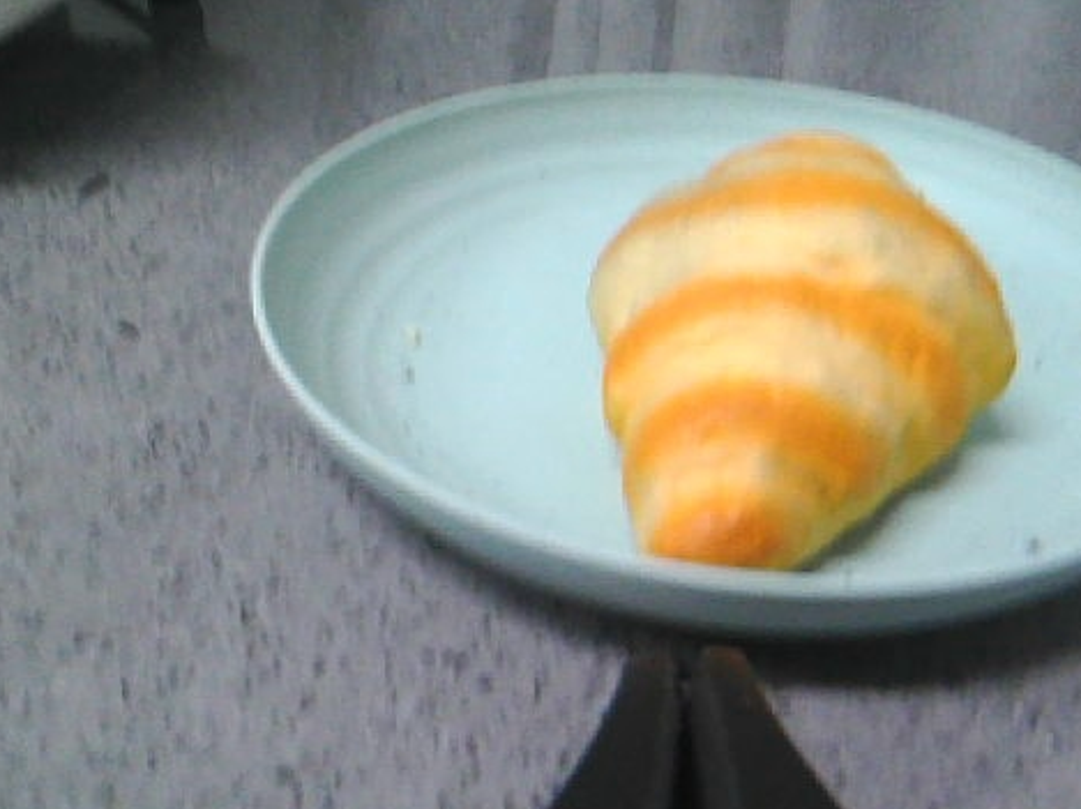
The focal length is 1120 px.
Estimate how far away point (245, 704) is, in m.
0.171
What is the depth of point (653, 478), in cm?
18.8
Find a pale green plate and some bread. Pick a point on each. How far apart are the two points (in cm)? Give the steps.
Pale green plate: pixel (395, 319), depth ≈ 25.3 cm
Bread: pixel (796, 349), depth ≈ 19.3 cm
Offset across the image ≈ 8.6 cm
Depth offset = 25.3 - 19.3 = 6.0 cm
Distance = √(offset across the image² + depth offset²) = √(8.6² + 6.0²) = 10.5 cm
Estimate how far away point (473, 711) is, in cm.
17.4
